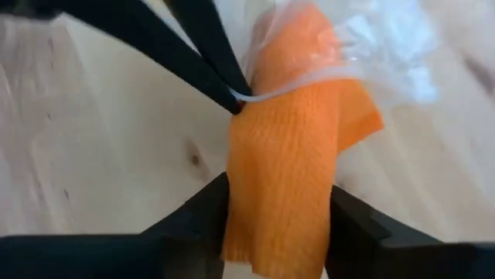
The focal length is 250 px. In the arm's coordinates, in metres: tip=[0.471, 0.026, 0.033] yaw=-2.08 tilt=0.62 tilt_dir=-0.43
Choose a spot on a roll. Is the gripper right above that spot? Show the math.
Roll: pixel (283, 155)
Spot straight below the gripper: (272, 183)
Offset right in the image ≈ 0.003 m
Offset up in the image ≈ 0.005 m
Image right, in the arm's axes = (cos(yaw), sin(yaw)) = (cos(-2.08), sin(-2.08)) = (-0.487, -0.873)
Image up, in the arm's axes = (-sin(yaw), cos(yaw)) = (0.873, -0.487)
Move = offset right * image right + offset up * image up = 0.003 * (-0.487, -0.873) + 0.005 * (0.873, -0.487) = (0.003, -0.005) m
New position = tip + move = (0.471, 0.026) + (0.003, -0.005) = (0.474, 0.021) m
Length of the move = sqrt(0.003^2 + (-0.005)^2) = 0.006 m
Lined up (within 0.02 m)? 0.006 < 0.02, so yes
